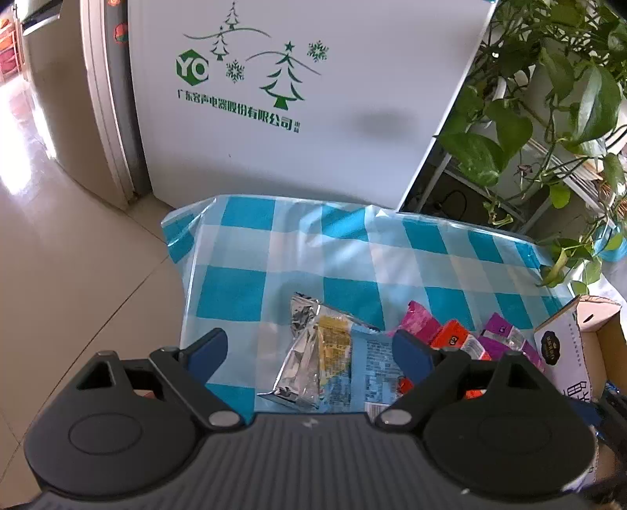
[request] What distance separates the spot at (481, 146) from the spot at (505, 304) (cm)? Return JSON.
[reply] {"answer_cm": 20.1}
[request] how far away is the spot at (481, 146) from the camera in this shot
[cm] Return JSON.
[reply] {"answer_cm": 21.8}
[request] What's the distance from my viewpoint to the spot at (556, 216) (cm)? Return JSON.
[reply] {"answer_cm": 42.1}
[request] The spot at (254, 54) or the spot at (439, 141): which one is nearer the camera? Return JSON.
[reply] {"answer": "spot at (439, 141)"}
